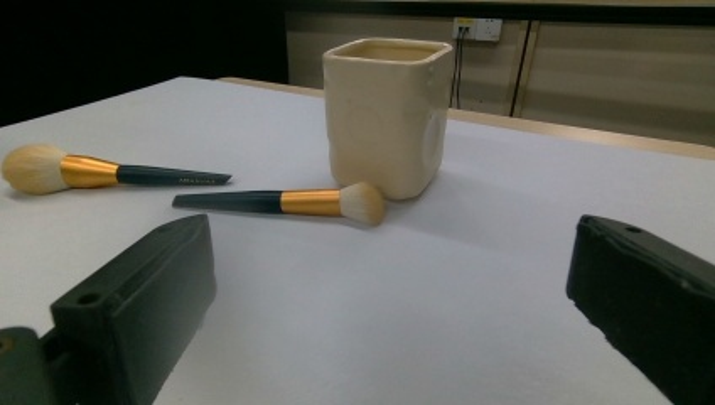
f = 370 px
| the gold ferrule at x=88, y=172 real width | 0.025 meters |
| greater camera distance (the cup, the brush handle at x=132, y=174) | the brush handle |
